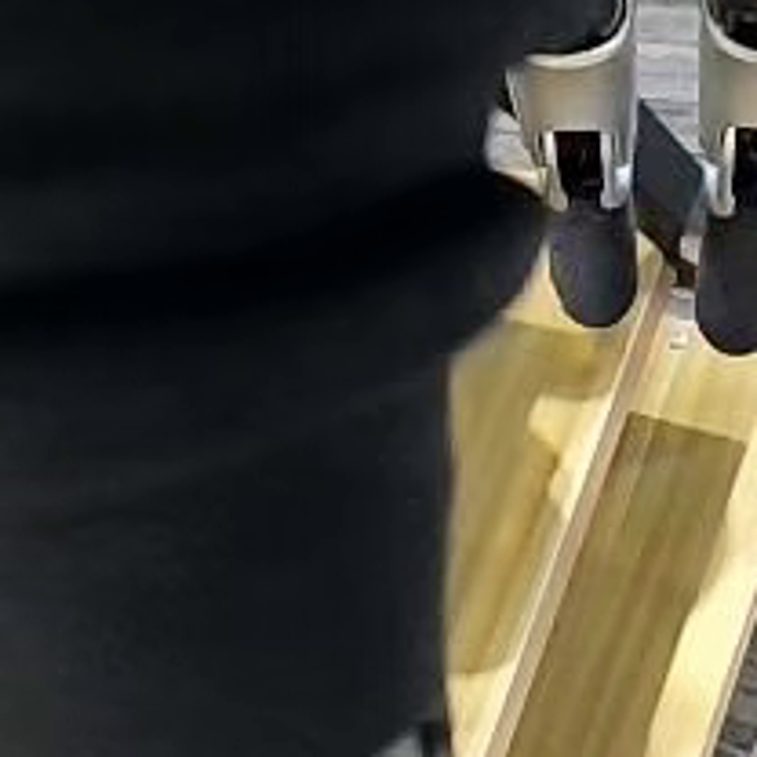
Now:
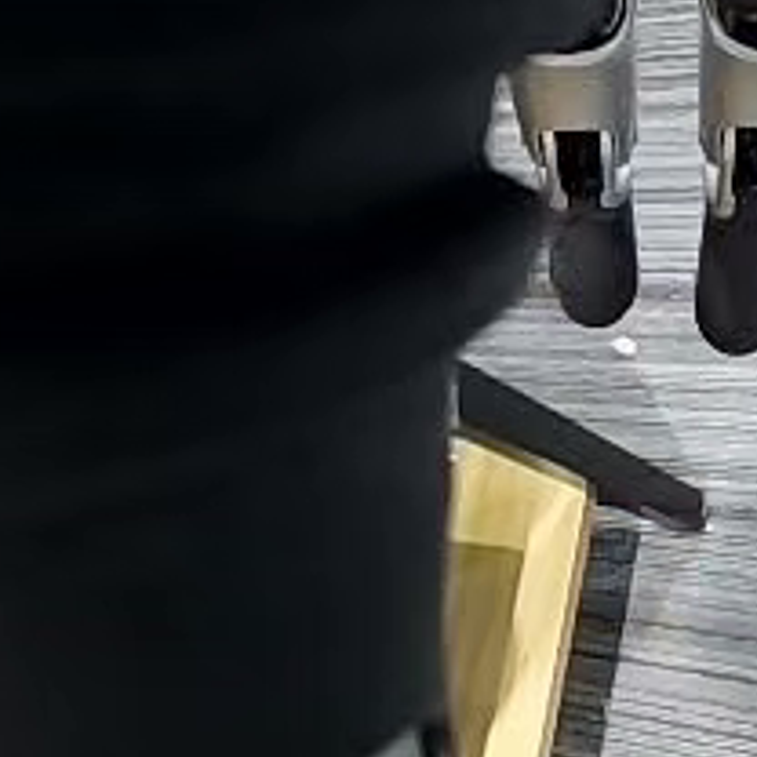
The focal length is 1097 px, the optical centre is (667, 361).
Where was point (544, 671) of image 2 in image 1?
[752, 566]
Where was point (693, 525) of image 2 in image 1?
out of view
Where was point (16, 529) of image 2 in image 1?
on the gripper
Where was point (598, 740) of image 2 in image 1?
out of view
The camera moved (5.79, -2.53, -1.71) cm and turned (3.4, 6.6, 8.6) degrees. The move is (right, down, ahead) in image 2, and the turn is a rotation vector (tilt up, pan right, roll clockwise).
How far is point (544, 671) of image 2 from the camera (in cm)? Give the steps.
Match in image 1: (752, 566)
Lens distortion: small
With the camera's turn undone = (752, 566) rotated by (-3.4, -6.6, -8.6) degrees = (661, 627)
Disparity in x = 661 − 544 = 117 px
Pixels from centre = 661 − 667 = -6 px
Depth = (focal length × move right − pixels from centre × move ahead) / disparity = (1097 × 5.79 − (-6) × (-1.71)) / 117 = (6351.63 − 10.26) / 117 = 6341.37 / 117 = 54.2 cm
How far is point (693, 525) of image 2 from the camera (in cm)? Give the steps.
Match in image 1: out of view, so can't triangulate
Estimated depth ≈ 62.5 cm
